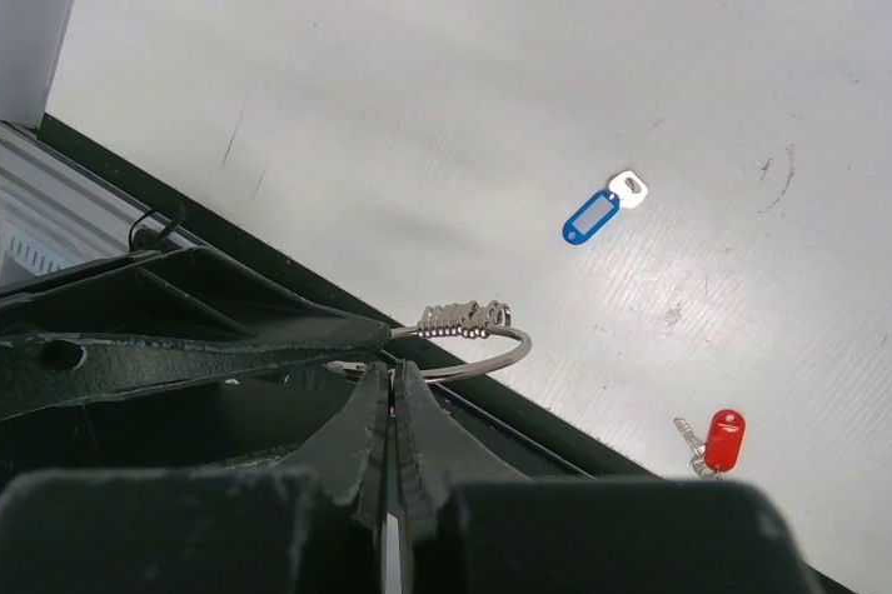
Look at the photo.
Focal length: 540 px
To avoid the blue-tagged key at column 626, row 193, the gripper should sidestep left.
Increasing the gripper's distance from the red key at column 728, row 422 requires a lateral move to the left.
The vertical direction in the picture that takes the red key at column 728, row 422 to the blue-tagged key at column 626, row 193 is up.
